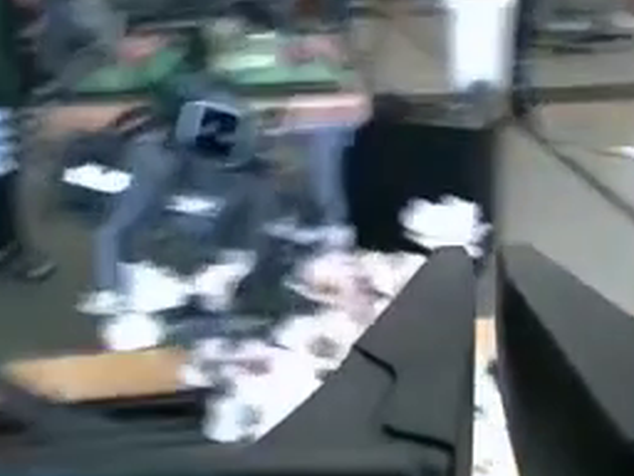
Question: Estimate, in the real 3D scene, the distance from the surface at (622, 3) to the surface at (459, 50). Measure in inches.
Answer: 43.9 in

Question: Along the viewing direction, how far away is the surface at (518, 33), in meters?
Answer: 4.730 m

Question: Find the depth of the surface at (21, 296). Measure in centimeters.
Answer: 298.3 cm

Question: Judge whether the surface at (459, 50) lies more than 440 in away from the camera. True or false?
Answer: false

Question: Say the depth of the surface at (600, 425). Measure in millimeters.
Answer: 68 mm

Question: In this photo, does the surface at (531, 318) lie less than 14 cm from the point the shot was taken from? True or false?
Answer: true

